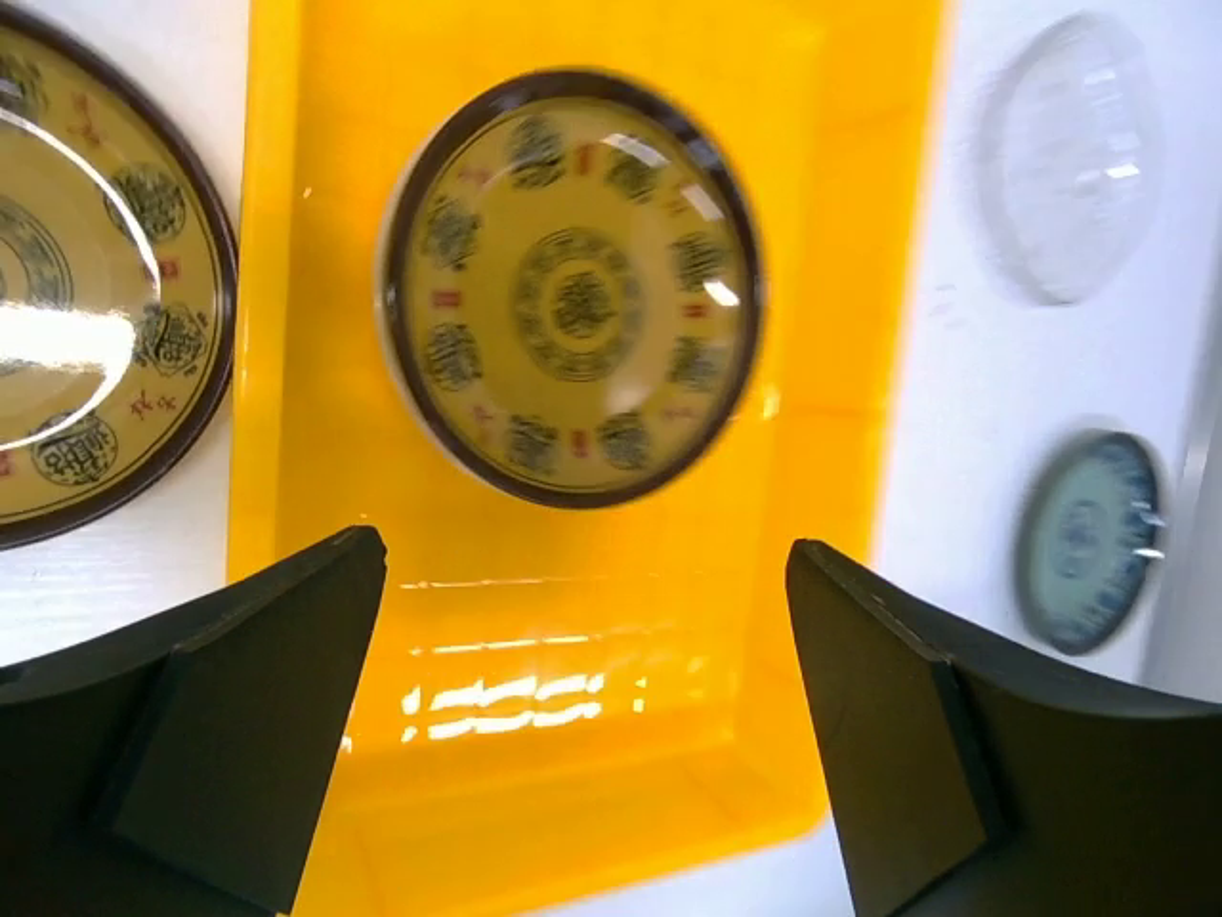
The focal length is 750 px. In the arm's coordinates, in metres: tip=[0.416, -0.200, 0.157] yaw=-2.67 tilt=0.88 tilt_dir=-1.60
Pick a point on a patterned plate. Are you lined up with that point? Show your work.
Patterned plate: at (569, 285)
Going straight down, the gripper lands at: (398, 460)
Offset right in the picture: about 0.058 m
Offset up in the picture: about 0.063 m
Picture right, in the arm's axes = (cos(yaw), sin(yaw)) = (cos(-2.67), sin(-2.67)) = (-0.891, -0.454)
Picture up, in the arm's axes = (-sin(yaw), cos(yaw)) = (0.454, -0.891)
Move = offset right * picture right + offset up * picture up = 0.058 * (-0.891, -0.454) + 0.063 * (0.454, -0.891) = (-0.023, -0.082) m
Target = tip + move = (0.416, -0.200) + (-0.023, -0.082) = (0.393, -0.282) m
Length of the move = sqrt((-0.023)^2 + (-0.082)^2) = 0.085 m
Lined up (within 0.02 m)? 0.085 >= 0.02, so no
